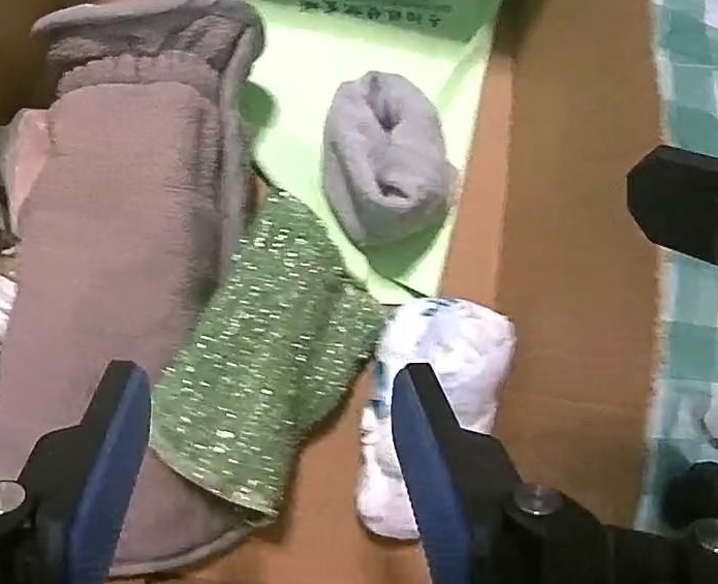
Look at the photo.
Prompt: Need depth of the green sparkly cloth at (271, 364) from the camera. Give it in cm. Number only.
Response: 21.2

Prompt: Camera distance of the open cardboard box at (570, 95), in cm? Number only.
Response: 23.0

Prompt: What's the distance to the rolled grey sock at (384, 157) from the camera position, in cm? Number only.
Response: 22.8

Prompt: Tell me if the light green bag at (374, 2) is beyond 40 centimeters from the camera. Reply YES or NO.
Response: NO

